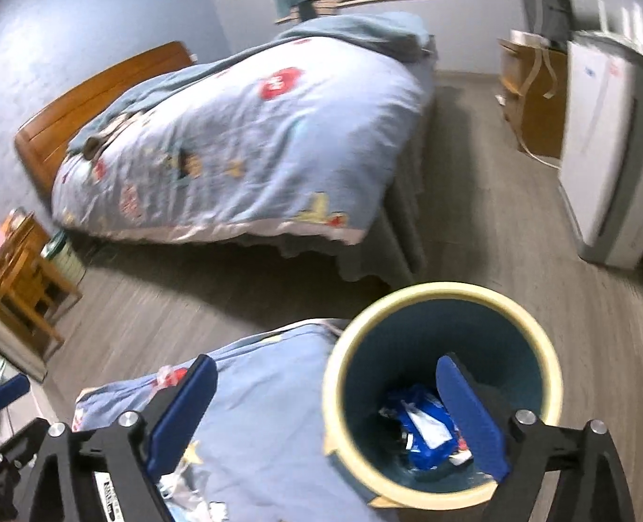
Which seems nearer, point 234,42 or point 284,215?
point 284,215

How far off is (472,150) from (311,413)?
1.206 metres

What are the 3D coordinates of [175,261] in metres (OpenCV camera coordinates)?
(-0.551, -0.005, 0.999)

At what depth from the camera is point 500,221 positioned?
74.1 centimetres

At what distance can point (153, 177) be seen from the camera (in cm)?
65.3

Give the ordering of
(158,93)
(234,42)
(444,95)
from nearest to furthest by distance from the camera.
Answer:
(158,93), (444,95), (234,42)

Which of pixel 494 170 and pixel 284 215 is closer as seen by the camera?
pixel 284 215

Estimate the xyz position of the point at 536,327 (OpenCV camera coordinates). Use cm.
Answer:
(24.3, 7.1, 25.5)

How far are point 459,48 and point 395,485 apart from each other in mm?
3043

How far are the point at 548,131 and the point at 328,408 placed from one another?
1.308 m

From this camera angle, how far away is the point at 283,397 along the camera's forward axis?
0.311 metres

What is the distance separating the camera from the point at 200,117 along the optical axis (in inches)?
20.09

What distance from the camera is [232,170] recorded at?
49.6 centimetres

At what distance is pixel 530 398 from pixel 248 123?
0.570m

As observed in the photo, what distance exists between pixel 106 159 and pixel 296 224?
2.936 ft

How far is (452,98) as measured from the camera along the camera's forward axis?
5.373 feet

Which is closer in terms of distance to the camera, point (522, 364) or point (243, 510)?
point (243, 510)

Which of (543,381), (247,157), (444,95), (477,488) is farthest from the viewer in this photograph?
(444,95)

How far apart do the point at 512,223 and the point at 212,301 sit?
3.005 ft

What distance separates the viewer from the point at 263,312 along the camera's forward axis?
0.725 m

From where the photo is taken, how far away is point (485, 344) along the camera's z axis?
338 millimetres

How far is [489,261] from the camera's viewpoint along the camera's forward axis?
25.84 inches

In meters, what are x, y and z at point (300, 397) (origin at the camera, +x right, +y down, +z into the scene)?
(-0.025, 0.156, 0.306)
